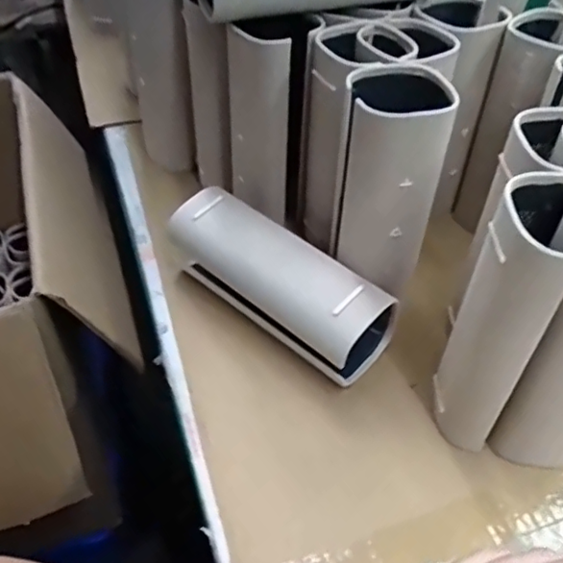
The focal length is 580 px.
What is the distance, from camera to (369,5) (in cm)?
44.3

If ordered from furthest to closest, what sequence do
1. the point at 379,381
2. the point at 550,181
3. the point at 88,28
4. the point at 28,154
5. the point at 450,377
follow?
1. the point at 88,28
2. the point at 28,154
3. the point at 379,381
4. the point at 450,377
5. the point at 550,181

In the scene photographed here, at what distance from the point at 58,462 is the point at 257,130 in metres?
0.332

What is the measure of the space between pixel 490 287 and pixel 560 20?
0.918 feet

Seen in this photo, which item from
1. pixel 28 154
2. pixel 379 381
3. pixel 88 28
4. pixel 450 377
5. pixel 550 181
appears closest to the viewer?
pixel 550 181

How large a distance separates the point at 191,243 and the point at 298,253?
0.089m

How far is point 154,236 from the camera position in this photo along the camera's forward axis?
21.46 inches

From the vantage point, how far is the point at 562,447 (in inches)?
14.31

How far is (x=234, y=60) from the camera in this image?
1.462 feet

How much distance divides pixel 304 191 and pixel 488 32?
19.0 centimetres

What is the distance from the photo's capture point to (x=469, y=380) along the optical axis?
0.363 metres

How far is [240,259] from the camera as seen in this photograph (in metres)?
0.444

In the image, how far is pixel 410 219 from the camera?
0.407m

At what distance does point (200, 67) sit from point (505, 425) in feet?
1.259

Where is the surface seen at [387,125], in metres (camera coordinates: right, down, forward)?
(0.064, -0.095, 0.351)

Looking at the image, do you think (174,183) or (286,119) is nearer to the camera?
(286,119)

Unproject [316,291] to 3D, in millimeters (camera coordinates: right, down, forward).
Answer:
(25, 7, 409)

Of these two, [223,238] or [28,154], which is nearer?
[223,238]

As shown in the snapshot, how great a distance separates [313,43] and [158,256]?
0.746 ft

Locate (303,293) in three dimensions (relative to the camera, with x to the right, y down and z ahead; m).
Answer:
(0.015, 0.009, 0.415)

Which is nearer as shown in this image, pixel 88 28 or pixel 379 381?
pixel 379 381

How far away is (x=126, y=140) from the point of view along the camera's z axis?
2.170 ft

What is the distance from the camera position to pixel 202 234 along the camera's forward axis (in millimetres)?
456
